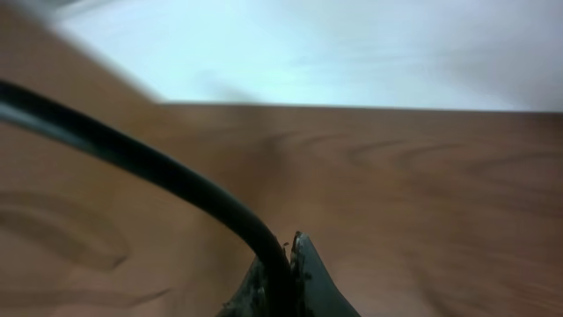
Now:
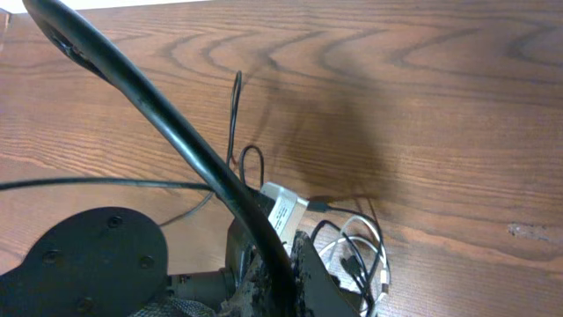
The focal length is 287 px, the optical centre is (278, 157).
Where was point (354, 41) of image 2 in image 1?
[429, 151]
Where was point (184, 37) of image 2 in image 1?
[284, 133]
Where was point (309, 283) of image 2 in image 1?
on the gripper
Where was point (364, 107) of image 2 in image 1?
[438, 209]
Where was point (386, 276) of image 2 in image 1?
out of view
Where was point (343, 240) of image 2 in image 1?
out of view
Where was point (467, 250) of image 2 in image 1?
out of view
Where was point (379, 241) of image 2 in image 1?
out of view
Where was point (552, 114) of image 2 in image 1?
out of view
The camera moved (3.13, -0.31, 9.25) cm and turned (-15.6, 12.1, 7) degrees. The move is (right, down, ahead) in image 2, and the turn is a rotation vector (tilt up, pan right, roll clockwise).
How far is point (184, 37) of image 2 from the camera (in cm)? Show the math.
Match in image 1: (284, 133)
Lens distortion: small
Corrected for the turn = (284, 133) rotated by (15.6, -12.1, -7) degrees = (213, 52)
Parallax in x = 213 - 184 = 29 px
Pixels from centre = 213 - 278 = -65 px
Depth = (focal length · move right - pixels from centre · move ahead) / parallax = (287 · 3.13 - (-65) · 9.25) / 29 = (898.31 - (-601.25)) / 29 = 1499.56 / 29 = 51.7 cm
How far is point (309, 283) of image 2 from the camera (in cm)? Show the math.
Match in image 1: it moves with the camera, so can't triangulate
Depth ≈ 7.0 cm
